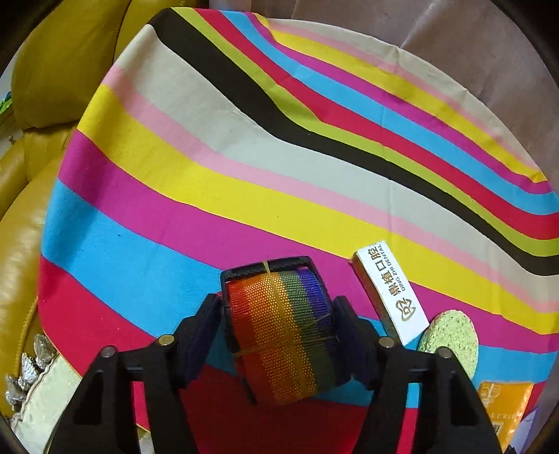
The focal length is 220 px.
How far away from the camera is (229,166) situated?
20.2 centimetres

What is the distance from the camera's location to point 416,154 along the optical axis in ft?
0.933

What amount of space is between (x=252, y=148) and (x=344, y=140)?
0.434 feet

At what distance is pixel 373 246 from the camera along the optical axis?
155 mm

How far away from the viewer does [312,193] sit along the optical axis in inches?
7.86

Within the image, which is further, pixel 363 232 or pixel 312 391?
pixel 363 232

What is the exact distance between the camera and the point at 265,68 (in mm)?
229

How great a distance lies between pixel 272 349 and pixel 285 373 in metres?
0.014

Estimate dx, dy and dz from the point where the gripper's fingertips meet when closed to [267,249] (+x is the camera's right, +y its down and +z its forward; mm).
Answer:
(-6, -28, 34)

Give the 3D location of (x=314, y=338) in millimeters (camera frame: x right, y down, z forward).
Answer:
(19, 48, 96)

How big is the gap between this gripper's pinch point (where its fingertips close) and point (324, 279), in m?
0.045

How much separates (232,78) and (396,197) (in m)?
0.236

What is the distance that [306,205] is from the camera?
191 millimetres

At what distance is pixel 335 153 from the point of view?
241mm

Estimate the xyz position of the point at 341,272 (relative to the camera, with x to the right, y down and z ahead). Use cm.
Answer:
(5.1, 2.5, 16.1)

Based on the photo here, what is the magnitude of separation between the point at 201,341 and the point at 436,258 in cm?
22.4

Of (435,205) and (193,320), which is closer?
(193,320)

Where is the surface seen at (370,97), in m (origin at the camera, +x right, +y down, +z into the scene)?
(0.182, -0.276, 0.320)

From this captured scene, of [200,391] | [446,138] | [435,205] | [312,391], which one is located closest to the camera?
[312,391]

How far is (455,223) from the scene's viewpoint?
212 mm

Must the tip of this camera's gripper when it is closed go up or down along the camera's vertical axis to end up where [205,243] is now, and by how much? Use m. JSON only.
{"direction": "up", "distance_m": 0.032}

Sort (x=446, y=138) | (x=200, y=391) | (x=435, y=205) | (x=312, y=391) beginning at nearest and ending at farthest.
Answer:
1. (x=312, y=391)
2. (x=200, y=391)
3. (x=435, y=205)
4. (x=446, y=138)

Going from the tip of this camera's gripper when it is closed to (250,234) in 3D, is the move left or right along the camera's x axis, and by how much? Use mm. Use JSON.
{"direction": "left", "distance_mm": 20}

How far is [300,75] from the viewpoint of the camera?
293mm

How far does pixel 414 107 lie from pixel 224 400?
53.9 centimetres

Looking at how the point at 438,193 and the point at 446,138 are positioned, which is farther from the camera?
the point at 446,138

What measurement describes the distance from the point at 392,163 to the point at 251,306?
0.267 meters
